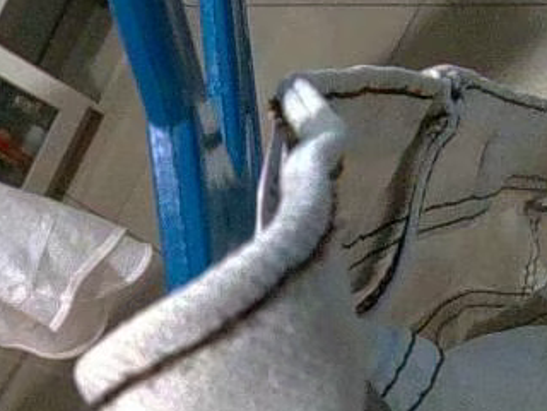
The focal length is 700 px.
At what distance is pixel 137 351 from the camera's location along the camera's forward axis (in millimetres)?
54

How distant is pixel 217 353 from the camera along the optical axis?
5.4 centimetres

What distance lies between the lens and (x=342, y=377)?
0.203 feet

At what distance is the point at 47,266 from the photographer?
1.835 feet

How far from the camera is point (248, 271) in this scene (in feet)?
0.182

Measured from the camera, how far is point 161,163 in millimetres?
63

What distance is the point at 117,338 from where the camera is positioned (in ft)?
0.182
